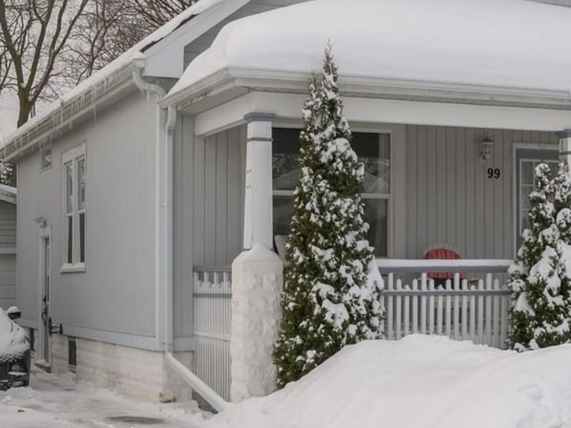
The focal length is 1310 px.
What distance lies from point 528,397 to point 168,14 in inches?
1091

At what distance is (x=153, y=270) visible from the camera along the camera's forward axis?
1541 cm

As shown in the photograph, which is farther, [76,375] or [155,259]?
[76,375]

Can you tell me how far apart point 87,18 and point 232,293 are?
2615 cm

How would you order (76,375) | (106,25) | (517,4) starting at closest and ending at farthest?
(517,4) → (76,375) → (106,25)

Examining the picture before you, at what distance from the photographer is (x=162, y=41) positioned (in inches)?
594

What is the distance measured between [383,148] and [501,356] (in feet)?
18.5

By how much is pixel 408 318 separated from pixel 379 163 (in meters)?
3.20

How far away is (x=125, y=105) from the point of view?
1709 centimetres

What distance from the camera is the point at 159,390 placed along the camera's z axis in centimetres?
1540

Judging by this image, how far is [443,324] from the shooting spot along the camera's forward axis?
13.7 metres

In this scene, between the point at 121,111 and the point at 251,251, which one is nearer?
the point at 251,251

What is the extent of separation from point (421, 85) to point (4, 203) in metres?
18.2

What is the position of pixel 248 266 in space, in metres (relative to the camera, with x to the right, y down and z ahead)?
(-0.36, 0.52, 13.12)

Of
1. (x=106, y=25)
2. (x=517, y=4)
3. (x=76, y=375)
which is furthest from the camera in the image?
(x=106, y=25)

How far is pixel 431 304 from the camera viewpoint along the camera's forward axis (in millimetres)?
13583

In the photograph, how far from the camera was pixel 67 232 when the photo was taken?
68.9 ft

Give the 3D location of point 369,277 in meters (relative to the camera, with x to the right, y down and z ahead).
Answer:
(0.83, 0.63, 12.91)

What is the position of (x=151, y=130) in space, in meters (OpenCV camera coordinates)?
(-1.56, -0.97, 15.70)

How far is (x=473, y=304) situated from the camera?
13.8 meters

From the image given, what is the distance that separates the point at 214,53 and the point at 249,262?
2.18m

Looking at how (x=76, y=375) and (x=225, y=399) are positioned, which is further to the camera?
(x=76, y=375)

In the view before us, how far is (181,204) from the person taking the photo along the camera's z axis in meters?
15.3
